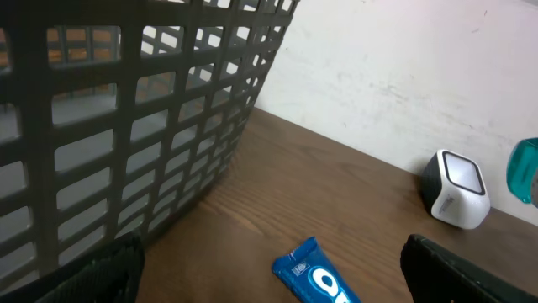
**Where's the blue Oreo pack relative to the claw, left or right?**
Right.

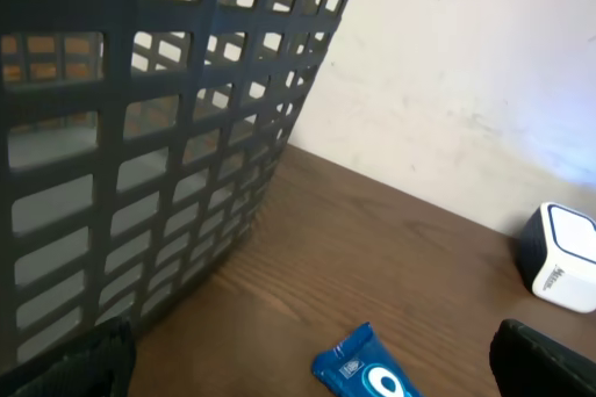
**Where's the blue Oreo pack relative to the claw, left or right?**
Right.

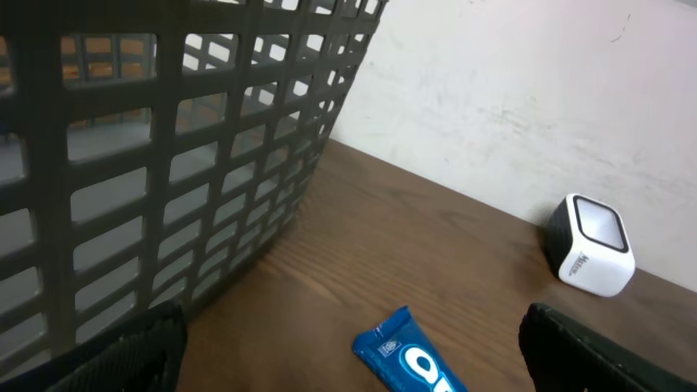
**Where's the blue Oreo pack relative to the claw, left or right?**
Right.

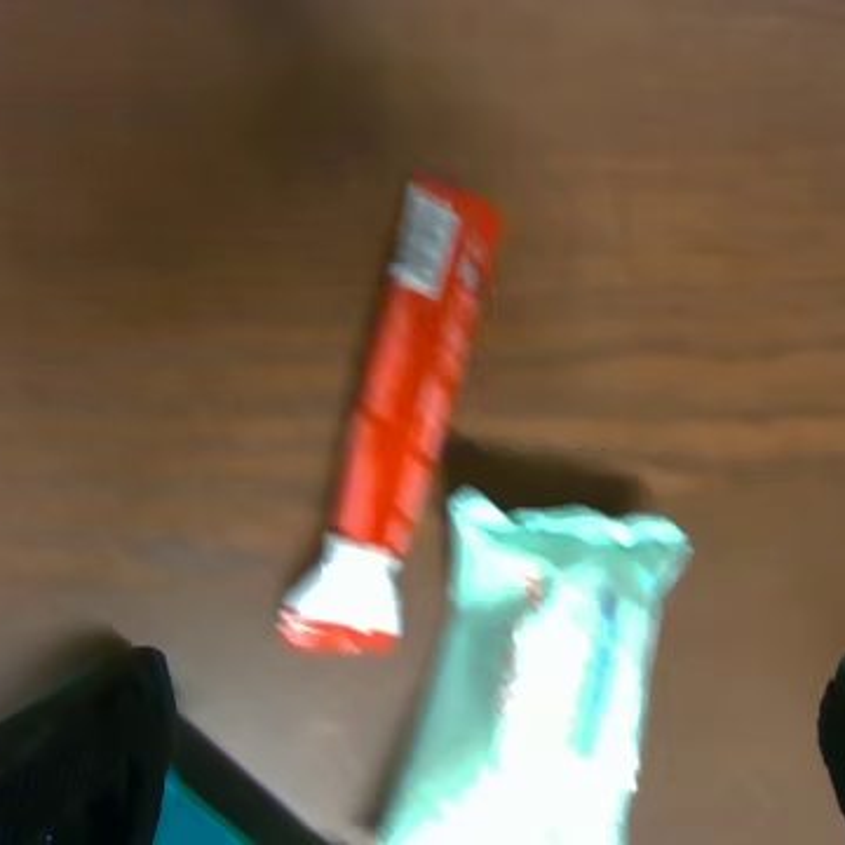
**Where's the white barcode label relative to the claw, left or right?**
Left.

